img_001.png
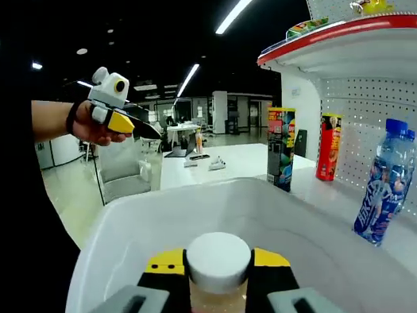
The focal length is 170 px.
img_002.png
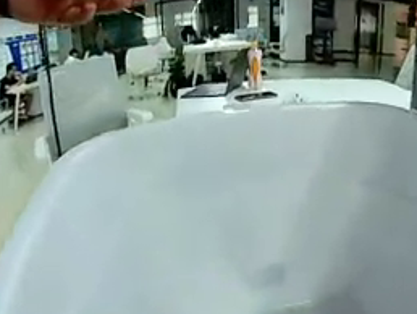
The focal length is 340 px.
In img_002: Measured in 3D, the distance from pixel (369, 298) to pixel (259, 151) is 19.0 cm.
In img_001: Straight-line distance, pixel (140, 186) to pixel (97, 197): 188.5 cm.
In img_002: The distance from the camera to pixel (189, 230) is 30.8 cm.
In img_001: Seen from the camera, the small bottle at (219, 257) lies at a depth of 8.0 cm.
